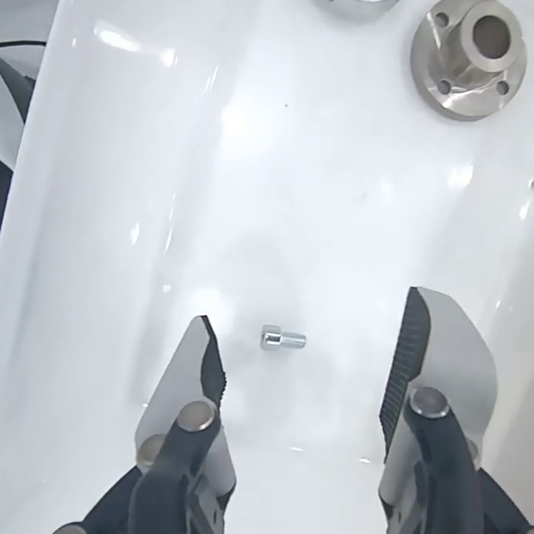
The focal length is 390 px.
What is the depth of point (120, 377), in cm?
19.2
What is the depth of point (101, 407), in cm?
19.2
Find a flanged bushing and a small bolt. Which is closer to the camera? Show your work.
Flanged bushing: at (469, 58), depth ≈ 16.5 cm
Small bolt: at (284, 336), depth ≈ 19.9 cm
Depths: 16.5 < 19.9
Closer to the camera: flanged bushing
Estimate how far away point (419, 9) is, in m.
0.186
